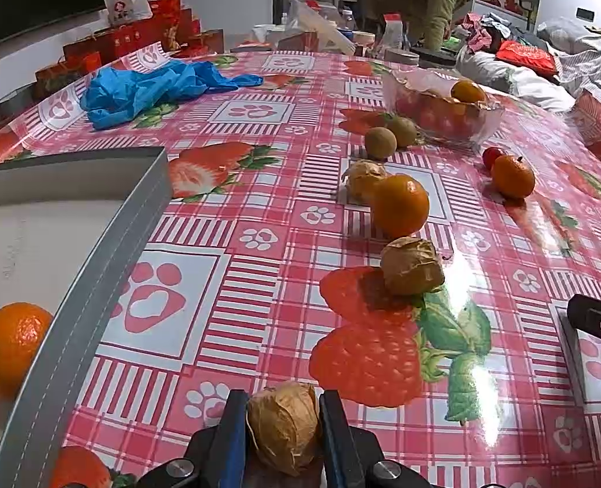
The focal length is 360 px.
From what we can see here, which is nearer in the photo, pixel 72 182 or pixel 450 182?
pixel 72 182

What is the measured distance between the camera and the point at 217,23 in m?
3.743

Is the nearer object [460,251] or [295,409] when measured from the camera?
[295,409]

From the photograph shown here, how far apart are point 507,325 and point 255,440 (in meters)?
0.134

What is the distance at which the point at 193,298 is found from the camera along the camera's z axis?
161 millimetres

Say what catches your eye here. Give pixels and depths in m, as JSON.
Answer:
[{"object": "tan papery husked fruit", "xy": [284, 426], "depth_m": 0.096}, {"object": "blue crumpled bag", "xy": [153, 86], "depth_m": 0.348}, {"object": "grey-rimmed white tray", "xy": [89, 284], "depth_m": 0.127}]

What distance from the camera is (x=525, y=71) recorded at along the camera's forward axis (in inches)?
60.50

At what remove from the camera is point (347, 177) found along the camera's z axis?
249 millimetres

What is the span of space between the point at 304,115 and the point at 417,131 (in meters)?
0.111

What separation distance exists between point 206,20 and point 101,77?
4.272m

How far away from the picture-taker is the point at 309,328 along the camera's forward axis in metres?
0.151

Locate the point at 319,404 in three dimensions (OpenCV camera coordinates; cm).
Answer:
(0.7, 5.2, 10.8)

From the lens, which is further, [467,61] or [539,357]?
[467,61]

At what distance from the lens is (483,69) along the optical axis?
1.872 metres

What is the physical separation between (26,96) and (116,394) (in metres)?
2.063

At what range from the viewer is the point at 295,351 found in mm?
142

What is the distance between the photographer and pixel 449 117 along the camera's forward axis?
11.61 inches

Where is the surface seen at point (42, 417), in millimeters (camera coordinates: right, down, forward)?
(-90, 56, 89)
